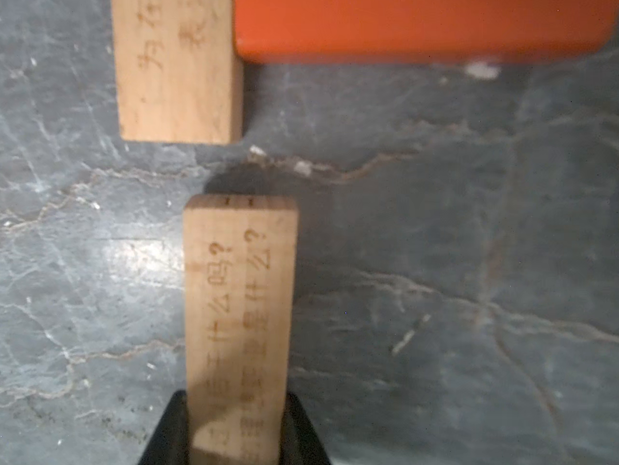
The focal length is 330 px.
[INFO] real distance the point at x=323, y=265 to the tan block at pixel x=240, y=292: 2.5 cm
[INFO] real distance the point at x=434, y=376 to the point at x=64, y=418: 12.2 cm
[INFO] real distance the point at x=511, y=425 to the point at x=435, y=366: 2.5 cm
[INFO] real distance the point at x=412, y=149 to the point at x=385, y=250: 2.3 cm
[INFO] nearer the camera, the tan block at pixel x=240, y=292 or the point at x=64, y=418: the tan block at pixel x=240, y=292
[INFO] the point at x=323, y=265 z distance from camera: 8.7 cm
[INFO] depth of the point at x=435, y=366: 9.7 cm
